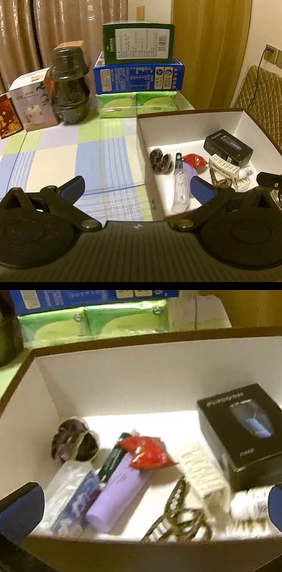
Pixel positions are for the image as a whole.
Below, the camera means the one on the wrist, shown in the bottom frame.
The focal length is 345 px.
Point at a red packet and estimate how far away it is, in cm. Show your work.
Position in the image: (146, 452)
Opposite edges: (130, 461), (163, 443)
Span in the image = sqrt((163 - 130)^2 + (461 - 443)^2) = 38 px
Actual span ≈ 4.0 cm
Distance from the camera = focal length * actual span / span in the image = 345 * 4.0 / 38 = 36.3 cm
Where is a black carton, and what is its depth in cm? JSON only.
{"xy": [256, 437], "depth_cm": 31.3}
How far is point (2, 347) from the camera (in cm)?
58.4
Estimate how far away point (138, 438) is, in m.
0.370
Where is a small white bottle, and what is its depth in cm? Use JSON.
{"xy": [249, 501], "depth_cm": 27.5}
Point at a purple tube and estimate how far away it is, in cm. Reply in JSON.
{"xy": [119, 488], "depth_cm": 34.1}
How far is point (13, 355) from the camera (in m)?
0.620
